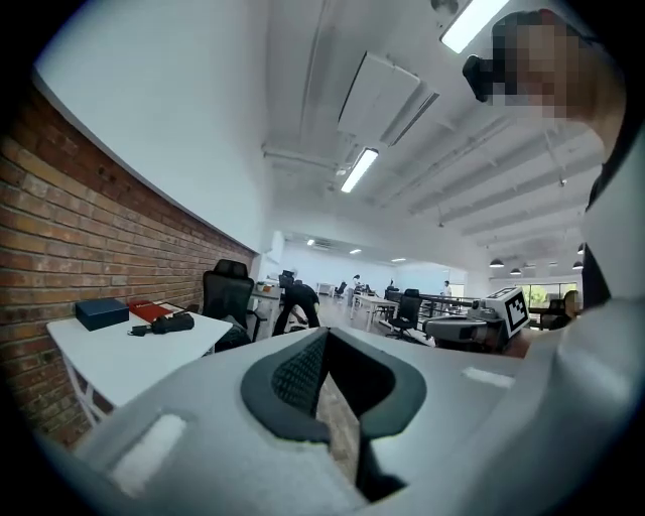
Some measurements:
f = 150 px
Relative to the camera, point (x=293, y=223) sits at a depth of 371.0 cm.
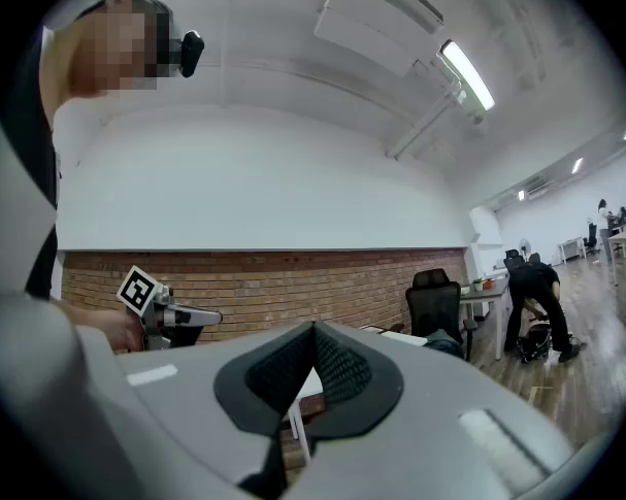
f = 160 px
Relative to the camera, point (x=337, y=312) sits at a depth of 122.2 cm.
